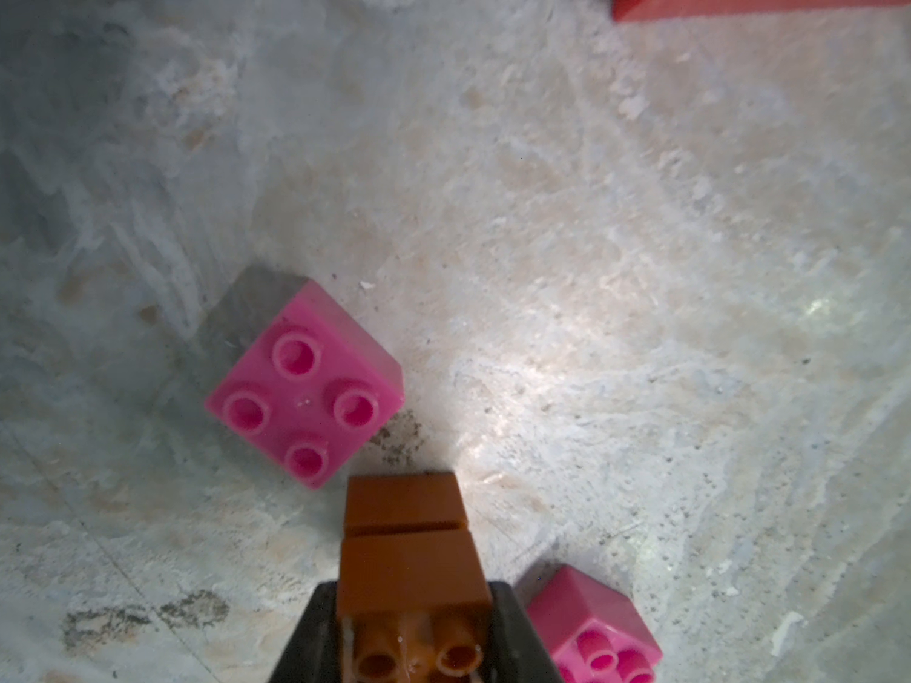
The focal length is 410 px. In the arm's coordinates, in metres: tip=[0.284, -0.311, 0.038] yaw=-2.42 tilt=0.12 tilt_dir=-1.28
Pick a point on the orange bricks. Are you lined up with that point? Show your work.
Orange bricks: pixel (405, 540)
Spot straight below the gripper: (410, 600)
Gap right in the image: about -0.001 m
Gap up in the image: about 0.016 m
Image right, in the arm's axes = (cos(yaw), sin(yaw)) = (cos(-2.42), sin(-2.42)) = (-0.751, -0.661)
Image up, in the arm's axes = (-sin(yaw), cos(yaw)) = (0.661, -0.751)
Move = gap right * image right + gap up * image up = -0.001 * (-0.751, -0.661) + 0.016 * (0.661, -0.751) = (0.011, -0.011) m
Goal = tip + move = (0.284, -0.311) + (0.011, -0.011) = (0.295, -0.322) m
Length of the move = sqrt(0.011^2 + (-0.011)^2) = 0.016 m
Lined up (within 0.02 m)? 0.016 < 0.02, so yes
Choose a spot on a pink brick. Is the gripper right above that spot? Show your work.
Pink brick: pixel (304, 402)
Spot straight below the gripper: (410, 600)
Gap right in the image: about -0.023 m
Gap up in the image: about 0.044 m
Image right, in the arm's axes = (cos(yaw), sin(yaw)) = (cos(-2.42), sin(-2.42)) = (-0.751, -0.661)
Image up, in the arm's axes = (-sin(yaw), cos(yaw)) = (0.661, -0.751)
Move = gap right * image right + gap up * image up = -0.023 * (-0.751, -0.661) + 0.044 * (0.661, -0.751) = (0.046, -0.018) m
Goal = tip + move = (0.284, -0.311) + (0.046, -0.018) = (0.330, -0.329) m
Length of the move = sqrt(0.046^2 + (-0.018)^2) = 0.049 m
Lined up (within 0.02 m)? 0.049 >= 0.02, so no
